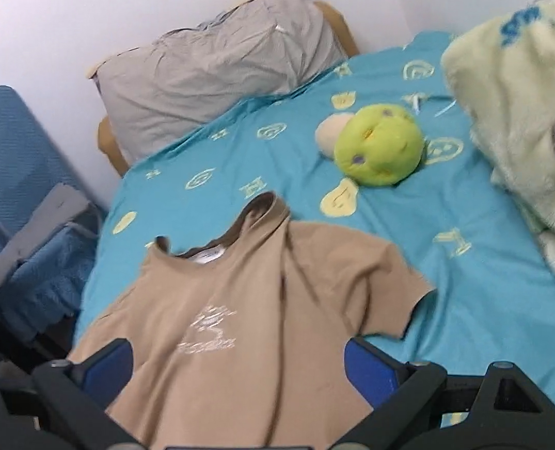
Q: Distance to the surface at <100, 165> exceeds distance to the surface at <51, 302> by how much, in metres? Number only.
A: 0.262
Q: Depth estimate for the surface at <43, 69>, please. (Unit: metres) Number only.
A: 1.036
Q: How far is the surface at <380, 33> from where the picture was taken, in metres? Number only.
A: 1.175
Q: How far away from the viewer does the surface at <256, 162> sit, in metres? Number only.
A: 0.720
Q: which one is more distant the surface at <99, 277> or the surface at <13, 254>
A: surface at <13, 254>
